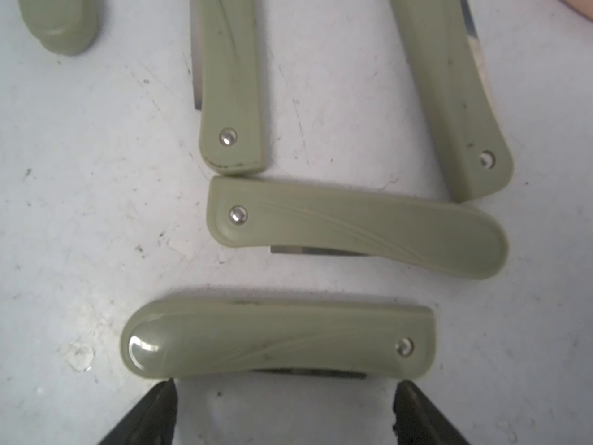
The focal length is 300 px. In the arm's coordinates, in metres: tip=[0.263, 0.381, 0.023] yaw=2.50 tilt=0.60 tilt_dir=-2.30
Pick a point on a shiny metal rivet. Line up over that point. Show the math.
Shiny metal rivet: at (238, 215)
Where the gripper would land: (286, 392)
Gap right in the picture ≈ -0.016 m
Gap up in the picture ≈ 0.054 m
Picture right, in the arm's axes = (cos(yaw), sin(yaw)) = (cos(2.50), sin(2.50)) = (-0.801, 0.598)
Picture up, in the arm's axes = (-sin(yaw), cos(yaw)) = (-0.598, -0.801)
Move = gap right × picture right + gap up × picture up = -0.016 × (-0.801, 0.598) + 0.054 × (-0.598, -0.801) = (-0.019, -0.053) m
Target = tip + move = (0.263, 0.381) + (-0.019, -0.053) = (0.244, 0.328) m
Distance to move = √((-0.019)² + (-0.053)²) = 0.056 m
Lined up before the move (within 0.02 m)? 0.056 ≥ 0.02, so no
